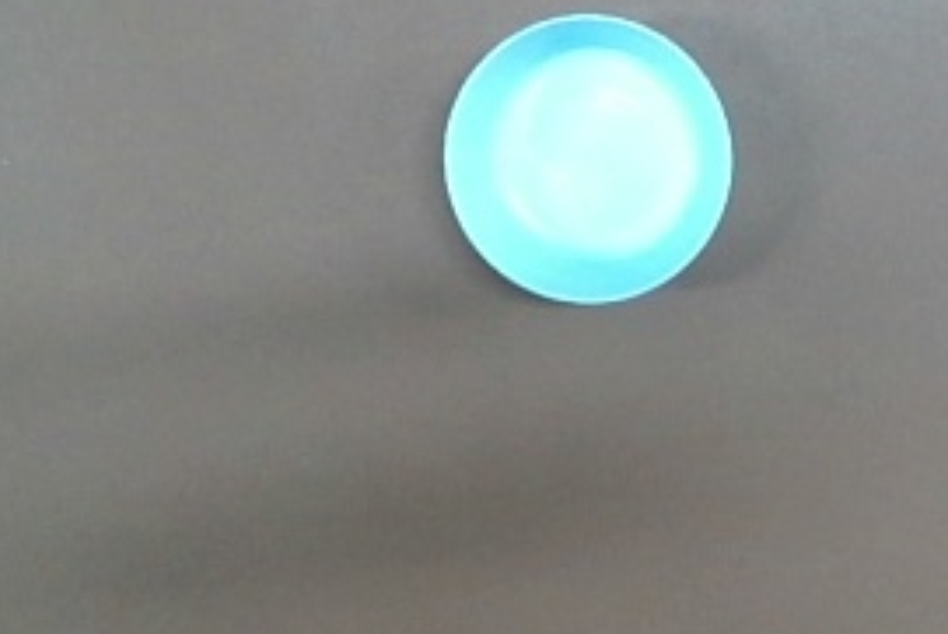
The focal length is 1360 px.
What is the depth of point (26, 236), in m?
0.62
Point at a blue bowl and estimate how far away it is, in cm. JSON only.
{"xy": [589, 138], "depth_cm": 60.5}
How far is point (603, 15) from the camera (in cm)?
58.2
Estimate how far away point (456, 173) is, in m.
0.58
